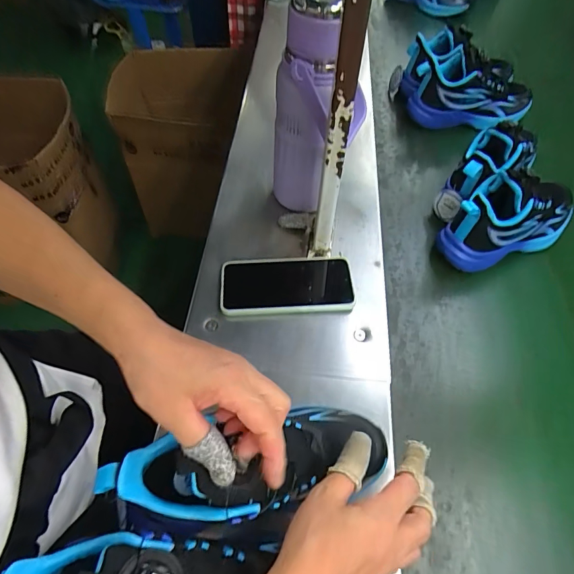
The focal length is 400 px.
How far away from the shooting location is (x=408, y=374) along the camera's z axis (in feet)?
1.541

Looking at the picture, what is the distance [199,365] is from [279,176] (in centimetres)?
35.3

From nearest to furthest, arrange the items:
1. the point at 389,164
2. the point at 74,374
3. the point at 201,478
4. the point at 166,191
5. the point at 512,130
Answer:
1. the point at 201,478
2. the point at 74,374
3. the point at 512,130
4. the point at 389,164
5. the point at 166,191

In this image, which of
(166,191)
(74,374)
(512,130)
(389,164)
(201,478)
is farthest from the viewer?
(166,191)

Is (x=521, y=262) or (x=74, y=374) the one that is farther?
(x=521, y=262)

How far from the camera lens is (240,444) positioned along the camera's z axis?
288 mm

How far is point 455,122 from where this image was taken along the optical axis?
73.4 cm

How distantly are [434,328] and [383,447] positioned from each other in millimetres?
194

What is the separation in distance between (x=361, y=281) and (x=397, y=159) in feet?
1.000

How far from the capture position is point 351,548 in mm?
253

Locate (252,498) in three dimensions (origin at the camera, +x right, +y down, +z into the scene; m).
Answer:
(-0.025, 0.154, 0.294)

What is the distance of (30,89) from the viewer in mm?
1016

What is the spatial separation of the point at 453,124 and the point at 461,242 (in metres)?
0.323

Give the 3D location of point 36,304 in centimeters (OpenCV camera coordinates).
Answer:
(-19.2, 1.3, 30.9)

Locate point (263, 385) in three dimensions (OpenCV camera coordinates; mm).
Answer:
(-17, 70, 288)

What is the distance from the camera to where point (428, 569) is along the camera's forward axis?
1.190ft

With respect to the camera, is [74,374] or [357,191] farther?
[357,191]

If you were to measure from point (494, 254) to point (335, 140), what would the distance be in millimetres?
291

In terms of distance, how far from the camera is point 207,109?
125.2cm

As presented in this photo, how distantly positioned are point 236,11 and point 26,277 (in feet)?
3.842

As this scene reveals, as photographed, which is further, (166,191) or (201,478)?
(166,191)

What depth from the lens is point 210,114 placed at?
125.3 cm

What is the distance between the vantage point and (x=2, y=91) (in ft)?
3.363
